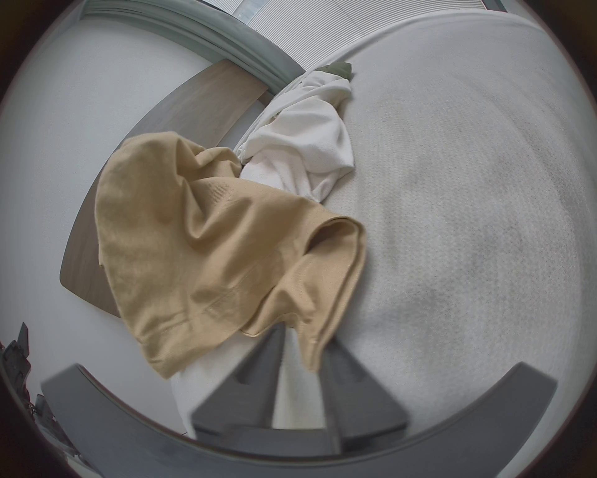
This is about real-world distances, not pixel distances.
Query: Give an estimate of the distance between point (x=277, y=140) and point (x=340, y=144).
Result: Estimated: 0.050m.
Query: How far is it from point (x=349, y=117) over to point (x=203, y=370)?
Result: The distance is about 0.298m.
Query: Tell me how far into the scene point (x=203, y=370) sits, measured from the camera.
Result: Approximately 0.128m.
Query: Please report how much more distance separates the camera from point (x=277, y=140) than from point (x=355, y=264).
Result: 0.049m, approximately.
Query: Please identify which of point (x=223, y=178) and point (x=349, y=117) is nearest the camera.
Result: Point (x=223, y=178), by the look of it.
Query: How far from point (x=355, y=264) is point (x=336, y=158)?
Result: Straight line: 0.071m.
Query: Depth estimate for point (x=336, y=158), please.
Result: 0.099m from the camera.
